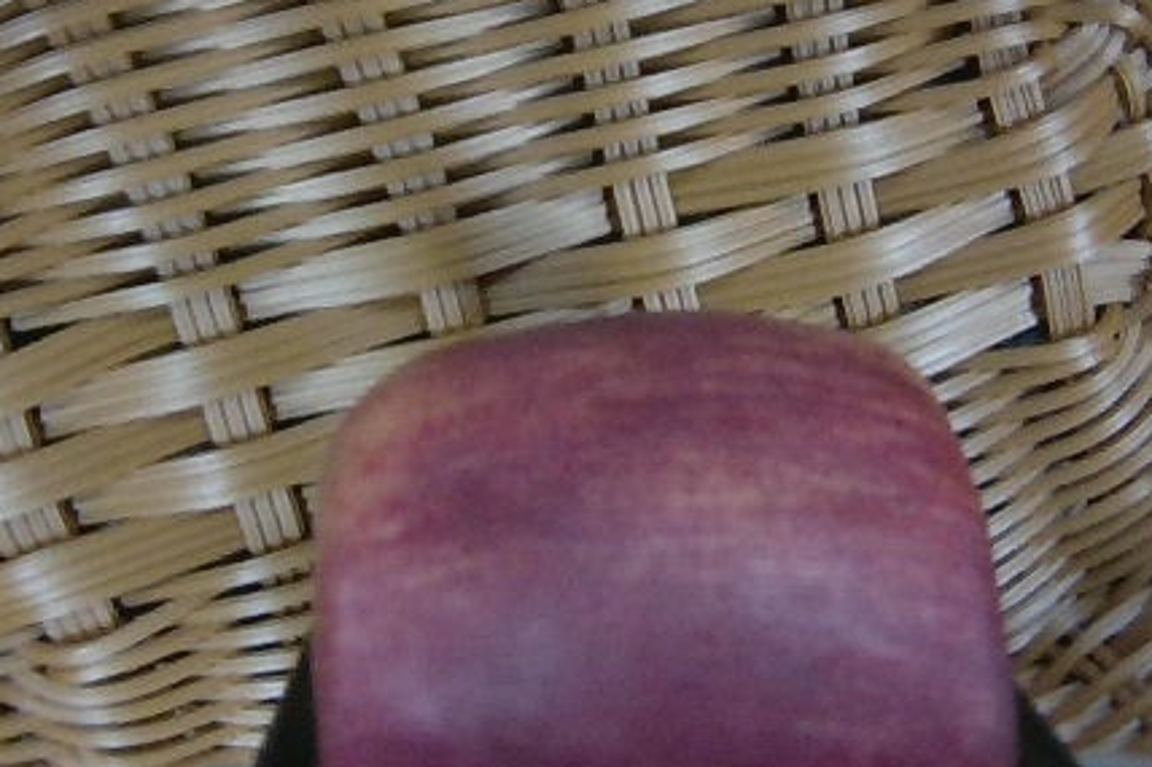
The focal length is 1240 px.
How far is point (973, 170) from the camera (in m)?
0.192
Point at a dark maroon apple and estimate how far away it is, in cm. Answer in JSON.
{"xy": [660, 609], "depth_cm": 12.0}
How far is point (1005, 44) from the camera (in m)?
0.187
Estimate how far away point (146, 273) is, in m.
0.177
